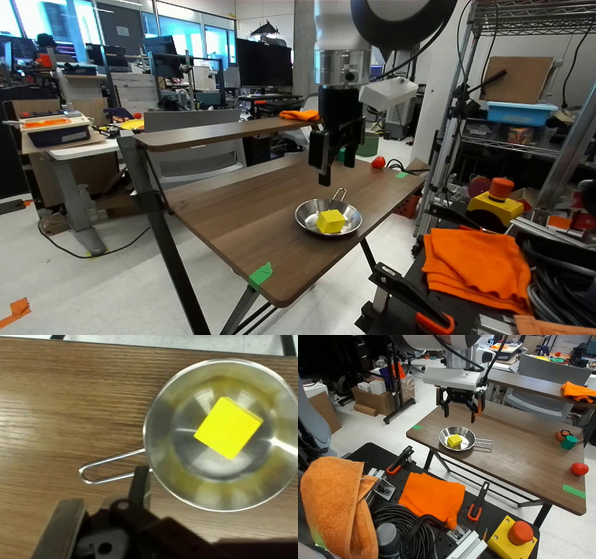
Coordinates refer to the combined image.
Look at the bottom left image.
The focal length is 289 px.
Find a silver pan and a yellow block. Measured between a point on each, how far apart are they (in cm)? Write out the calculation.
Silver pan: pixel (178, 475), depth ≈ 27.6 cm
Yellow block: pixel (228, 428), depth ≈ 23.9 cm
Gap in the image plane ≈ 5.9 cm
Depth gap = 27.6 - 23.9 = 3.7 cm
Total distance = sqrt(gap in the image plane^2 + depth gap^2) = sqrt(5.9^2 + 3.7^2) = 7.0 cm
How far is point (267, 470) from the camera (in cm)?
27.2
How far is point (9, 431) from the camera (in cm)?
28.9
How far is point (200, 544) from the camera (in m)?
0.086
